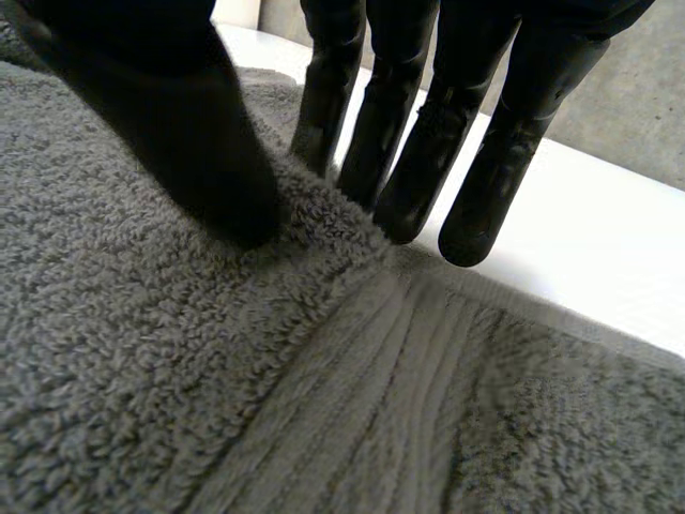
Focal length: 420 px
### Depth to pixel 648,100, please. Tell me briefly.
Pixel 648,100 sits 423 millimeters from the camera.

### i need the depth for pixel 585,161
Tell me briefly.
The camera sees pixel 585,161 at a depth of 422 millimeters.

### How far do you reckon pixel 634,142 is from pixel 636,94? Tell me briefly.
Straight-line distance, pixel 634,142 to pixel 636,94: 48 millimeters.

